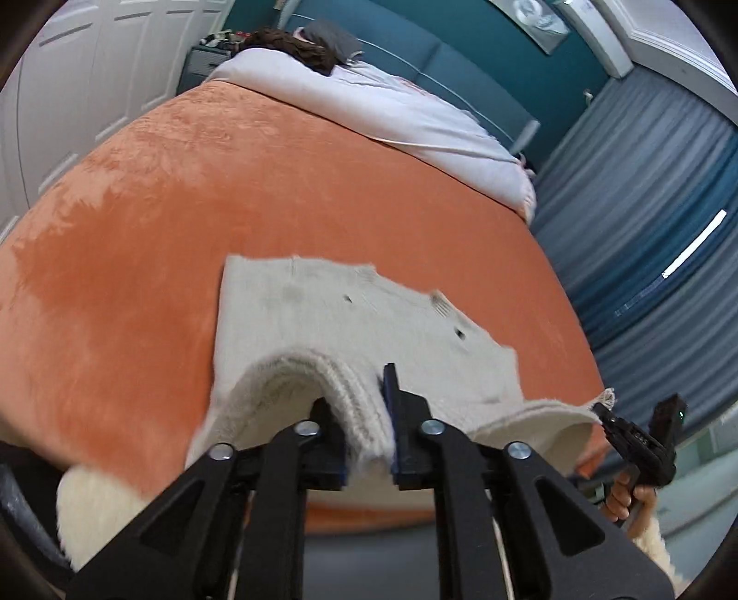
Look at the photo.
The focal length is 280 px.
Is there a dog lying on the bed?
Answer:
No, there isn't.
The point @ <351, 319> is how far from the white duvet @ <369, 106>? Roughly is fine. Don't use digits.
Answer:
Eighty-three centimetres.
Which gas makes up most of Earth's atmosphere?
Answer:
Nitrogen
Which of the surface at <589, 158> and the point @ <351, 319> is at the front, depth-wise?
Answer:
The point @ <351, 319>.
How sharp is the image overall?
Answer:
It is somewhat soft, with noticeable blur toward the lower part of the picture.
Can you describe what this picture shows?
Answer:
A cream knit garment lies on an orange-covered bed in a bedroom, with black grippers holding parts of it.
